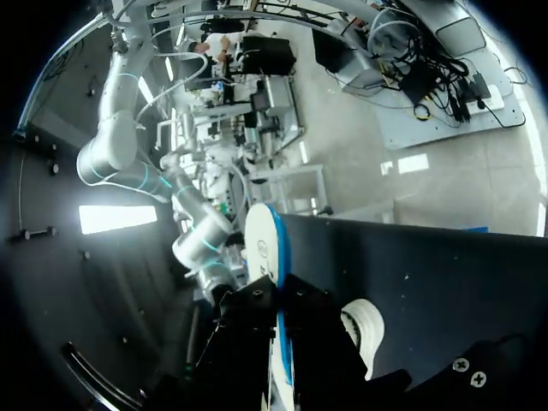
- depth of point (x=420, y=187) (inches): 27.4
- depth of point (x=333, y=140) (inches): 51.1
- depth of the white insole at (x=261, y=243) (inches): 4.8
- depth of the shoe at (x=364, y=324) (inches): 7.4
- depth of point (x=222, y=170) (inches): 189.8
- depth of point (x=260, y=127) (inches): 81.0
